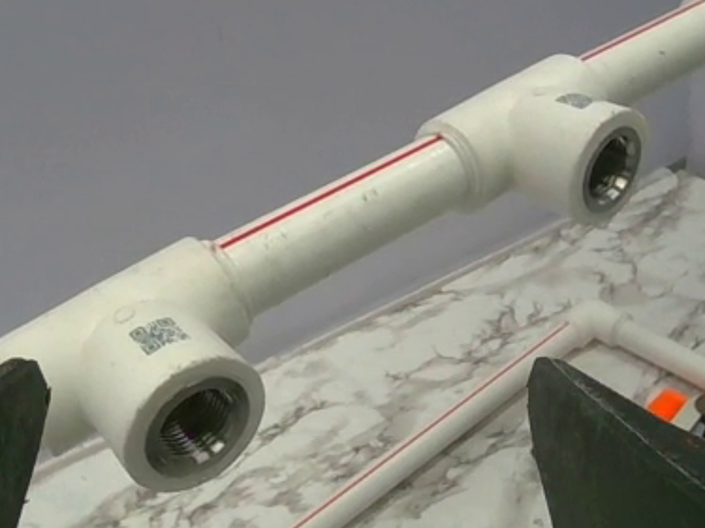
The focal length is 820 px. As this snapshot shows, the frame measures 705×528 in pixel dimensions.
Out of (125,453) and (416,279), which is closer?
(125,453)

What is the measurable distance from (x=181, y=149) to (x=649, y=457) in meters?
0.59

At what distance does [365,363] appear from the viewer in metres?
0.77

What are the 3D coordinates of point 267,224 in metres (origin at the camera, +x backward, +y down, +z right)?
(-0.235, -0.011, -0.025)

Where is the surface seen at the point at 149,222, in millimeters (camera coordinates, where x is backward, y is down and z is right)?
(-667, -34, -168)

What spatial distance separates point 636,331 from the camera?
2.317 feet

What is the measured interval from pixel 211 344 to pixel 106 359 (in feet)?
0.08

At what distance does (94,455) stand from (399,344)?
0.30 meters

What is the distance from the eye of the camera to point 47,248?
2.073 feet

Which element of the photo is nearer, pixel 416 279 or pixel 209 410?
pixel 209 410

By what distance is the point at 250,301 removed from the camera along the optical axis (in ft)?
0.74

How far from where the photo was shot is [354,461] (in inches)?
26.35

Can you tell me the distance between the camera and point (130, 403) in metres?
0.18

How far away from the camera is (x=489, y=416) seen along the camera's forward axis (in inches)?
27.19

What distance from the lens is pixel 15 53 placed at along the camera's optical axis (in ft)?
1.82

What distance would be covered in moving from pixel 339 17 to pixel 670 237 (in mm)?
427

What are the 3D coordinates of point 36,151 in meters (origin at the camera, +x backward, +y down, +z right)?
(-0.592, -0.083, -0.233)

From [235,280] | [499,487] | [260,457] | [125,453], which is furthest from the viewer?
[260,457]

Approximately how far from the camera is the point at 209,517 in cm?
64.3

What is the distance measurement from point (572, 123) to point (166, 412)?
14.6cm

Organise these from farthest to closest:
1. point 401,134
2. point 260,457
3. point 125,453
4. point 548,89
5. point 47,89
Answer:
1. point 401,134
2. point 260,457
3. point 47,89
4. point 548,89
5. point 125,453

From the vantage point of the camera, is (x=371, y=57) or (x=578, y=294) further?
(x=578, y=294)

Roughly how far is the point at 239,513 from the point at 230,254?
1.527 feet
